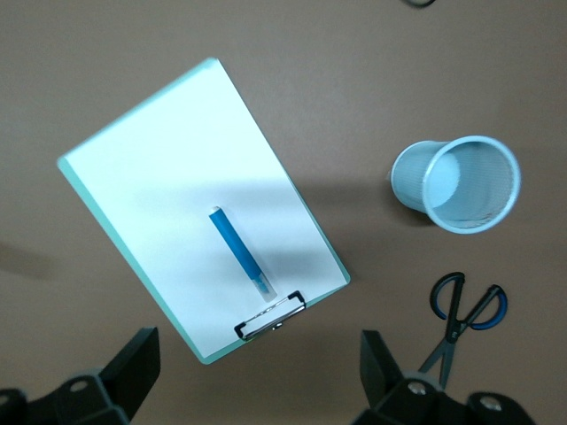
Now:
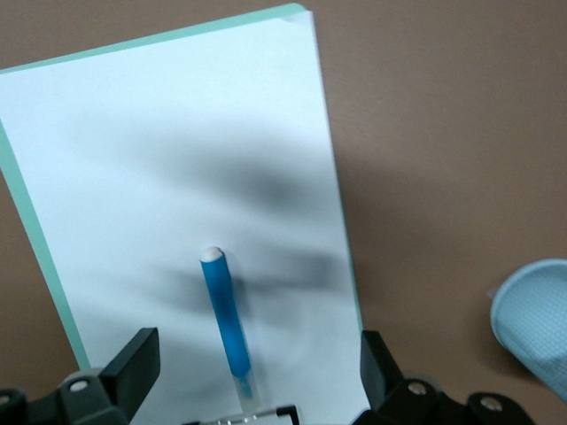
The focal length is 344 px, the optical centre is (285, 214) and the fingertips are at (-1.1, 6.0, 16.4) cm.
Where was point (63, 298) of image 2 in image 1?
[141, 270]
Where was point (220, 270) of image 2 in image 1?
[221, 217]
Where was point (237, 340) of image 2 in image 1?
[245, 255]
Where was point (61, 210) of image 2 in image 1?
[125, 216]
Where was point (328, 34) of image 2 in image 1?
[233, 67]
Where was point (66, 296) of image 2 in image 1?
[142, 267]
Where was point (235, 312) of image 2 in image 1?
[238, 238]
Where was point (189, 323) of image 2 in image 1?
[214, 256]
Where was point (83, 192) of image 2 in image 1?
[134, 201]
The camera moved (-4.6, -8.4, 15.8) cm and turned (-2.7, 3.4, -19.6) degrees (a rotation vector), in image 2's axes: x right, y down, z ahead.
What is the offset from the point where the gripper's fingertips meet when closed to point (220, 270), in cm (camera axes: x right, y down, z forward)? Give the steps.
Match in image 1: (221, 217)
Lens distortion: small
Corrected for the turn = (221, 217) rotated by (2.7, -3.4, 19.6) degrees = (205, 176)
Parallax in y = 176 - 270 = -94 px
Pixels from centre = 176 - 214 = -38 px
Depth = (focal length * move down - pixels from centre * move ahead) / parallax = (344 * (-8.4) - (-38) * 15.8) / (-94) = (-2889.6 - (-600.4)) / (-94) = -2289.2 / (-94) = 24.4 cm
Right of the camera = (x - centre x) * depth / focal length = (220 - 285) * 24.4 / 344 = -4.6 cm
Down from the camera = (y - centre y) * depth / focal length = (270 - 214) * 24.4 / 344 = 4.0 cm
Offset = (right, down, depth) - fingertips = (-4.6, 4.0, 24.4) - (-1.1, 6.0, 16.4) = (-3.5, -2.0, 8.0) cm
Between the fingers? no
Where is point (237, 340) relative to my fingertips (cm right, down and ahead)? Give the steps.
Match in image 1: (245, 255)
Lens distortion: small
Corrected for the turn = (245, 255) rotated by (2.7, -3.4, 19.6) degrees = (216, 220)
Parallax in y = 220 - 340 = -120 px
Pixels from centre = 220 - 214 = 6 px
Depth = (focal length * move down - pixels from centre * move ahead) / parallax = (344 * (-8.4) - 6 * 15.8) / (-120) = (-2889.6 - 94.8) / (-120) = -2984.4 / (-120) = 24.9 cm
Right of the camera = (x - centre x) * depth / focal length = (237 - 285) * 24.9 / 344 = -3.5 cm
Down from the camera = (y - centre y) * depth / focal length = (340 - 214) * 24.9 / 344 = 9.1 cm
Offset = (right, down, depth) - fingertips = (-3.5, 9.1, 24.9) - (-1.1, 6.0, 16.4) = (-2.4, 3.1, 8.5) cm
Between the fingers? no
